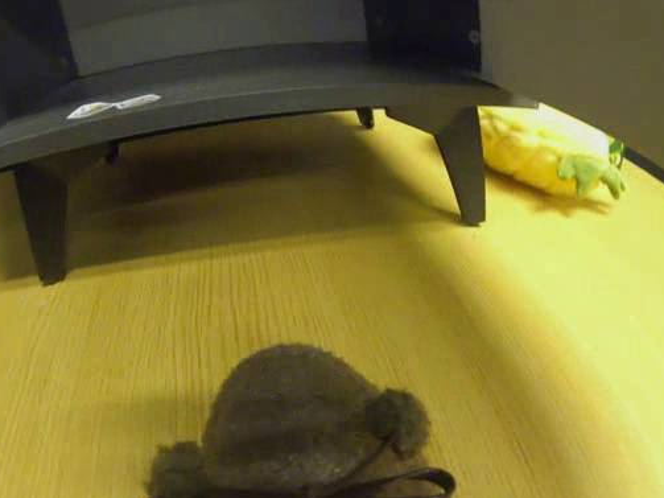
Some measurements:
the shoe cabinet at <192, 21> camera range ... 41.3 cm
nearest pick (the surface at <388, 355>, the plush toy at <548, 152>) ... the surface at <388, 355>
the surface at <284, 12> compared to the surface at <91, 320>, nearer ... the surface at <91, 320>
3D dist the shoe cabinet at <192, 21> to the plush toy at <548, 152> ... 39.5 cm
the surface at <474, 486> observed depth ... 15.7 cm
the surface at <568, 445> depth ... 17.1 cm
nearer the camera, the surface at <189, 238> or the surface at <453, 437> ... the surface at <453, 437>
